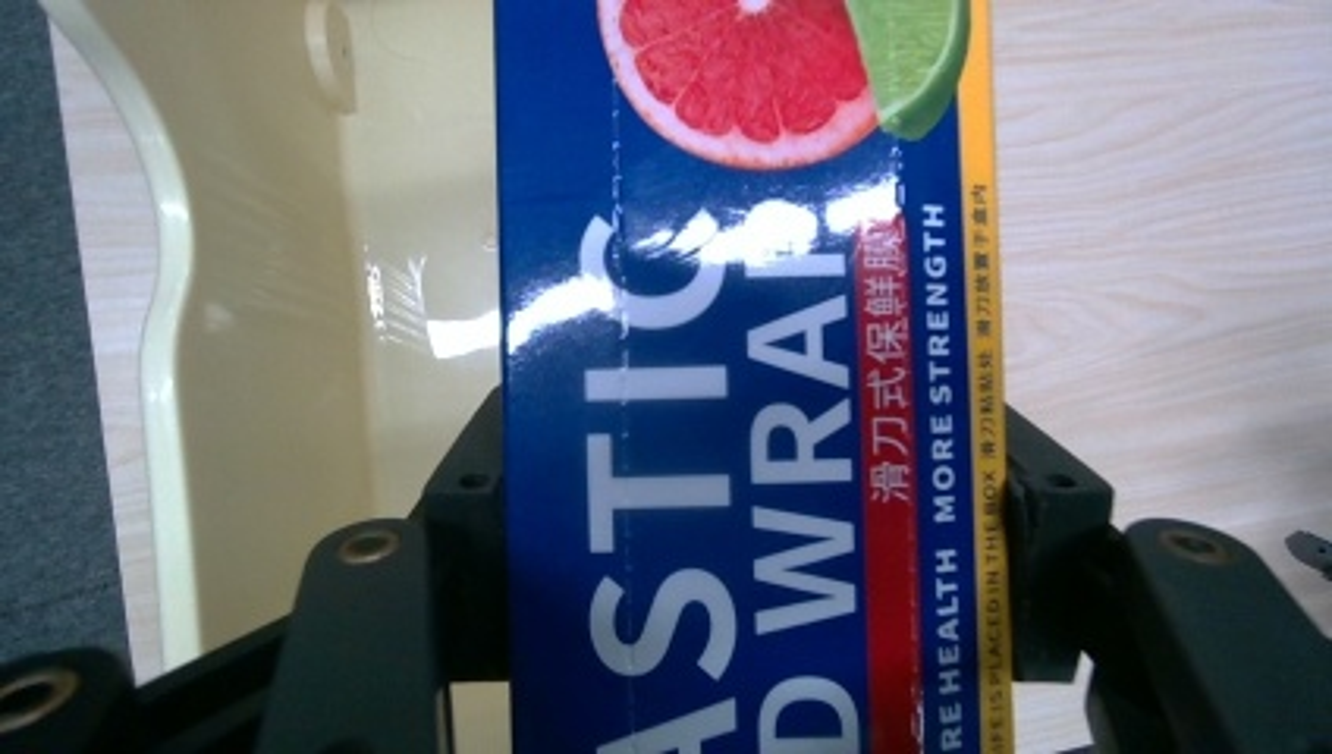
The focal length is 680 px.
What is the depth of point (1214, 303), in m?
0.42
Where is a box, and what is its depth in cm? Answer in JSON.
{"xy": [752, 243], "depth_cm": 7.2}
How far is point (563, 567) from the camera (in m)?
0.07
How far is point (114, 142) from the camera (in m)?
0.33
